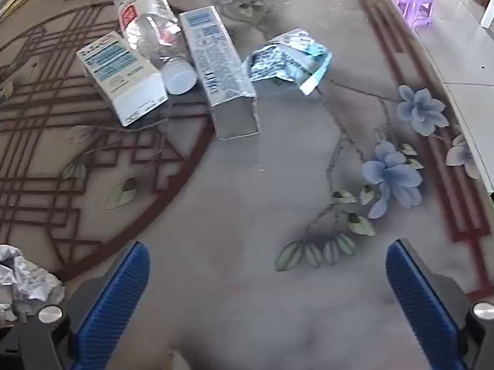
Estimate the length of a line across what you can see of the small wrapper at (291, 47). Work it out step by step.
Real size ≈ 5.0 cm
Edge pixels: (283, 80), (297, 29)
Size in pixels = √((297 − 283)² + (80 − 29)²) = 53 px
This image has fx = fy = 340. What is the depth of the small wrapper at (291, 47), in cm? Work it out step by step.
Distance from the camera = focal length × real size / size in pixels = 340 × 5.0 / 53 = 32.1 cm
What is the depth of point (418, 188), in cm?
25.6
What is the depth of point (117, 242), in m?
0.23
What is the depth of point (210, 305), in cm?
20.6
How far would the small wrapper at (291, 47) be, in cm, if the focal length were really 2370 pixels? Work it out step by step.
Distance from the camera = focal length × real size / size in pixels = 2370 × 5.0 / 53 = 223.6 cm
